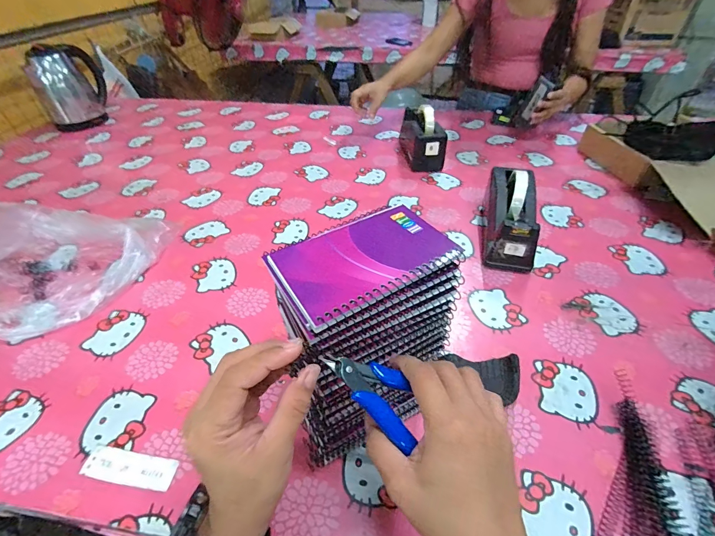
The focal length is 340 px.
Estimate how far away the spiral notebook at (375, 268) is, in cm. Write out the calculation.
Edge pixels: (289, 303), (438, 231)
Physical span ≈ 12.9 cm
Span in the image = sqrt((438 - 289)^2 + (303 - 231)^2) = 165 px
Distance from the camera = focal length * physical span / span in the image = 340 * 12.9 / 165 = 26.6 cm
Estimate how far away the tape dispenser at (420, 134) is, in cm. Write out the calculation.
Edge pixels: (424, 104), (424, 172)
Physical span ≈ 17.7 cm
Span in the image = 172 - 104 = 68 px
Distance from the camera = focal length * physical span / span in the image = 340 * 17.7 / 68 = 88.5 cm
